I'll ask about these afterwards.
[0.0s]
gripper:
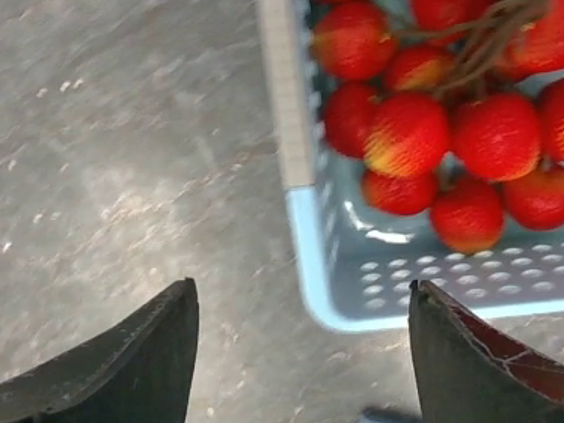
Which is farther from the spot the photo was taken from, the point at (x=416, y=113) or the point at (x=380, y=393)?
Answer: The point at (x=380, y=393)
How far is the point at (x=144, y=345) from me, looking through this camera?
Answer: 4.0 inches
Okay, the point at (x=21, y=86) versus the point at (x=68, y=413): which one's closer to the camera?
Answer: The point at (x=68, y=413)
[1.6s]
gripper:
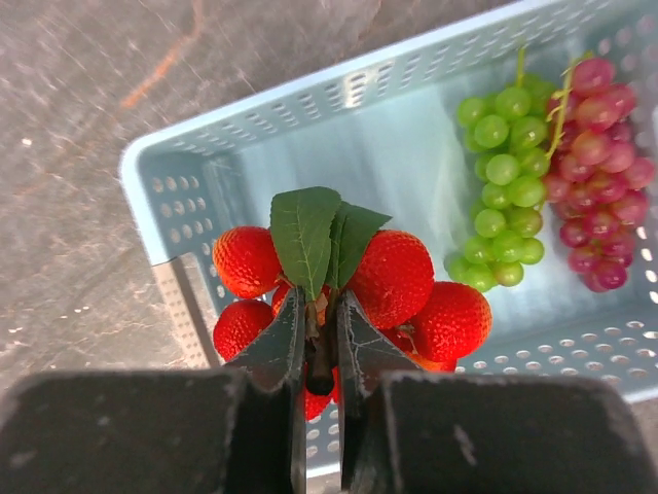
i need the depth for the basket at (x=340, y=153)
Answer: 10.9 inches
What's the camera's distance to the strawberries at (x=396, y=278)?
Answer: 5.5 inches
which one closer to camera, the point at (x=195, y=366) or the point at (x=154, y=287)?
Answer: The point at (x=195, y=366)
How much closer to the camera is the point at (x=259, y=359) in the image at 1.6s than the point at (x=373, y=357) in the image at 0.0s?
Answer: 10.1 inches
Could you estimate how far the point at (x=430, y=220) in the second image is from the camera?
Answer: 11.1 inches
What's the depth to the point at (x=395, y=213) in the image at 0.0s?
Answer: 11.6 inches
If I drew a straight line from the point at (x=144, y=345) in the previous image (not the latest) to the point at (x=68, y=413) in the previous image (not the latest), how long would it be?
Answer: 1.2 inches
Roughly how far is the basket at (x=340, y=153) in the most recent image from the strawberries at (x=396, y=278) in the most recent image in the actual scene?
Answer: 6.2 inches
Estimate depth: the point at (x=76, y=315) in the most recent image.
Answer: 12.4 inches
